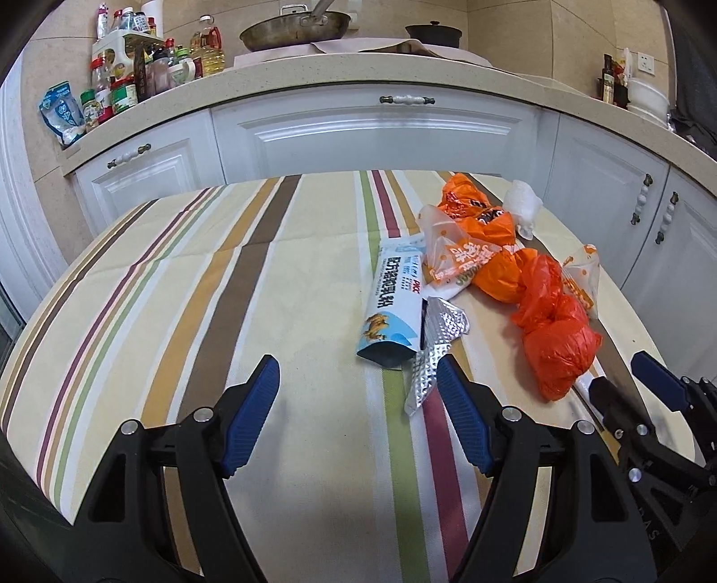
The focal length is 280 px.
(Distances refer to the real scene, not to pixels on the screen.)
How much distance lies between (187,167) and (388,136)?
428 mm

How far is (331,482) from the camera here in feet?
0.358

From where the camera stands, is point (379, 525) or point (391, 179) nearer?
point (379, 525)

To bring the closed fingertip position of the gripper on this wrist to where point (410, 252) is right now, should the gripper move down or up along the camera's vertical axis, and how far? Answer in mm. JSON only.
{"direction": "up", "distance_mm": 65}

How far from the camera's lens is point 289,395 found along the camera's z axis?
0.146 meters

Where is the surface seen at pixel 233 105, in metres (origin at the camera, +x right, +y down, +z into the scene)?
(-0.242, -0.354, 0.403)

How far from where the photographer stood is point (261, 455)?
0.118 metres

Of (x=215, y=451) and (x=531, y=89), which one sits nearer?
(x=215, y=451)

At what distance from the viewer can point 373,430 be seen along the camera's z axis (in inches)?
5.12

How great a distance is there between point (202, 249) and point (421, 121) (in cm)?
50.6

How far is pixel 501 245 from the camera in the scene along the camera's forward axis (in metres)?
0.215

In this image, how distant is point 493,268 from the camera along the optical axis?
0.588 feet

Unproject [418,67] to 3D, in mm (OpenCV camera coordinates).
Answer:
(117, -444, 410)

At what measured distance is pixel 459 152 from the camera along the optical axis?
0.576 m

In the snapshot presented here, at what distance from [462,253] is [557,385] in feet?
0.380

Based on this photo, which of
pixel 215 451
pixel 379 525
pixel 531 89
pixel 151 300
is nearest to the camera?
pixel 215 451

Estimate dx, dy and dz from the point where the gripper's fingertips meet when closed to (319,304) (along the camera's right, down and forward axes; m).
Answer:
(-0.029, -0.024, 0.070)

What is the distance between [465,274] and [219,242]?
0.827ft

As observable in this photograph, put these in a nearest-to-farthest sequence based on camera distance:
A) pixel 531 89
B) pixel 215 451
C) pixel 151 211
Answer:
pixel 215 451
pixel 151 211
pixel 531 89

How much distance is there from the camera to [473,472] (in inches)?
4.21

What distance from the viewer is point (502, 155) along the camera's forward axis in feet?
1.973

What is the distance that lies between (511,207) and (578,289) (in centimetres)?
12.8

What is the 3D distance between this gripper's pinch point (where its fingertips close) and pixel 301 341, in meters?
0.059

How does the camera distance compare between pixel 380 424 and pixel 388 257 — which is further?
pixel 388 257

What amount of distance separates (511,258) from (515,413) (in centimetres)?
12.9

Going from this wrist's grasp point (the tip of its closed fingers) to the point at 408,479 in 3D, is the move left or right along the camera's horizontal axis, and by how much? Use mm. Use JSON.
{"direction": "right", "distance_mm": 24}

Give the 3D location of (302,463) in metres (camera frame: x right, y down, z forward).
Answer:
(-0.028, 0.086, 0.116)
